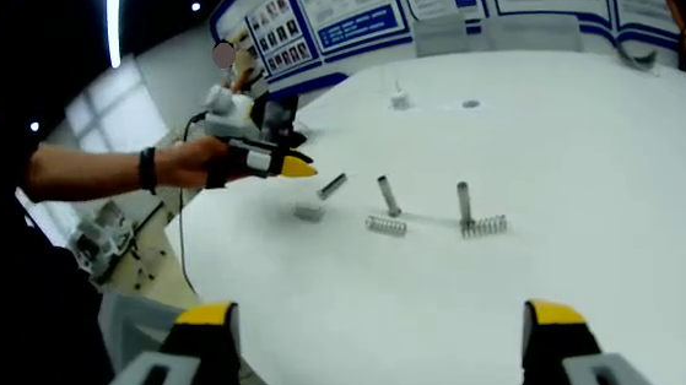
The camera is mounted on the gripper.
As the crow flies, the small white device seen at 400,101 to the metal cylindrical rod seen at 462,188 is 40 cm.
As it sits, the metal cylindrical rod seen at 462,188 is 6 cm tall.
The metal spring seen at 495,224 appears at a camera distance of 26 cm.
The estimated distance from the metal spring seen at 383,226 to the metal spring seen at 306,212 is 14 cm.
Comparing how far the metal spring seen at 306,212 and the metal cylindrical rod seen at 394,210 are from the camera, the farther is the metal spring.
